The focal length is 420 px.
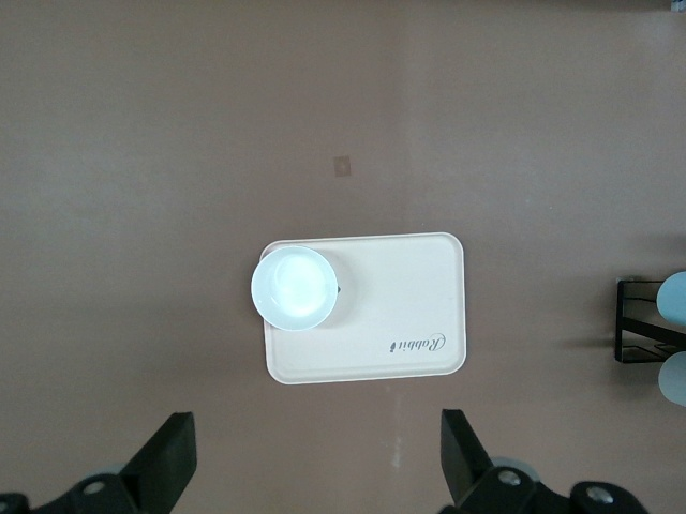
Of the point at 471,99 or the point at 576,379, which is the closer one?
the point at 471,99

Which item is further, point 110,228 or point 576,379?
point 576,379

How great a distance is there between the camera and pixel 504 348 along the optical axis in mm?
647

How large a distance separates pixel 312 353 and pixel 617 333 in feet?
1.577

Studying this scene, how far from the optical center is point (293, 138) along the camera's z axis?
61.1 cm

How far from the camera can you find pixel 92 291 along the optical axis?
2.025 feet

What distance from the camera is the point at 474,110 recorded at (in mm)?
617

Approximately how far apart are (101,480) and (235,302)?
0.532m

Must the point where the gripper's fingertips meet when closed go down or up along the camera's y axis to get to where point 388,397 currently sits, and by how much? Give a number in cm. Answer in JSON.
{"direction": "down", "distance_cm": 15.0}

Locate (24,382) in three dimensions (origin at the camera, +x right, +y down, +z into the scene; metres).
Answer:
(-0.488, 0.184, 0.623)

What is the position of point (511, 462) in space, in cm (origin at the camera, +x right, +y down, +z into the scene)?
(26.5, 32.2, 66.0)

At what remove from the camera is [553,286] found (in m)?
0.643

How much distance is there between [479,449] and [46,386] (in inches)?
28.29

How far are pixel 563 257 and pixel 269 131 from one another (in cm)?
48.6

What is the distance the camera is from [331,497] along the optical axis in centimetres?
65.4

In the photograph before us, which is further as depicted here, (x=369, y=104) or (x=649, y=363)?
(x=649, y=363)

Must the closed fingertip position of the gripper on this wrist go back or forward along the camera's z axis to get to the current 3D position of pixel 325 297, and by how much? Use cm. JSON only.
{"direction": "forward", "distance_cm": 43.2}

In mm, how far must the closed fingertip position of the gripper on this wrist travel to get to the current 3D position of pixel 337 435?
526

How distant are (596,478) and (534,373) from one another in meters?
0.207

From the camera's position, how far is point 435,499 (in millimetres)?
661

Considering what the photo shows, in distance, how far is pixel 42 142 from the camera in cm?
59.9

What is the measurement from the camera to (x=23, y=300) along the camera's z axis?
0.614 meters

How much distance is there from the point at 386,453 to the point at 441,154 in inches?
18.52

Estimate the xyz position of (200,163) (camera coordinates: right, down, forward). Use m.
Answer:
(-0.214, -0.145, 0.609)

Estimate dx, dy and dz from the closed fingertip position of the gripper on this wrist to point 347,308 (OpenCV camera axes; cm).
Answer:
(1.3, 1.0, 46.8)
